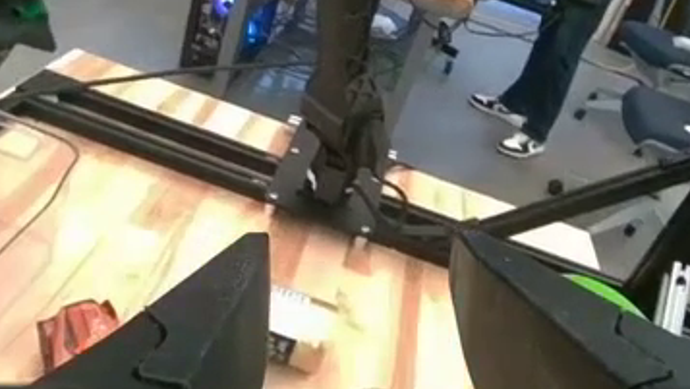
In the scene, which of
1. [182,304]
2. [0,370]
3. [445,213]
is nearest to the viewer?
[182,304]

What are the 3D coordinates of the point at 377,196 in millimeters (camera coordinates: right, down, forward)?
(36, 1, 727)

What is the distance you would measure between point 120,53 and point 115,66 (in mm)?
2015

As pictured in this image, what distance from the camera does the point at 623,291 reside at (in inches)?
27.95

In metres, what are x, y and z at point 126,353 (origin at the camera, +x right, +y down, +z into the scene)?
(-0.022, 0.016, 0.064)

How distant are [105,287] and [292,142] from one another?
31.0cm

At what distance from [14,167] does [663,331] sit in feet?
2.21

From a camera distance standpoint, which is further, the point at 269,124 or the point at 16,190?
the point at 269,124

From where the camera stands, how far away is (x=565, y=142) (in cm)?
323.6

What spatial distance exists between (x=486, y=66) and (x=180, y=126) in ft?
10.89

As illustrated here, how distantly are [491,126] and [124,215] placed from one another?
8.880 feet

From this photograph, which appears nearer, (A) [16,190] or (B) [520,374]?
(B) [520,374]

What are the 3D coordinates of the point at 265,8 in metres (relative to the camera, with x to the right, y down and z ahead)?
(-0.346, -0.803, 2.645)

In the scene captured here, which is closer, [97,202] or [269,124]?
[97,202]

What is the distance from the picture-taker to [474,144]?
2.94 metres

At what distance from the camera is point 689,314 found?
741 mm

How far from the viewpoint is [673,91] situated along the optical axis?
2.67 metres

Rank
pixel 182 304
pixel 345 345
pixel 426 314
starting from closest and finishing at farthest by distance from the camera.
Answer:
pixel 182 304 < pixel 345 345 < pixel 426 314

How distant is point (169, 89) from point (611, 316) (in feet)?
2.72

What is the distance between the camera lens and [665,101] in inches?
97.09

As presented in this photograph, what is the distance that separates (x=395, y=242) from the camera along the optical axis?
2.341ft

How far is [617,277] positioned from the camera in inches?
29.03

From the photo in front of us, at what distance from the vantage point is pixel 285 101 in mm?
2547
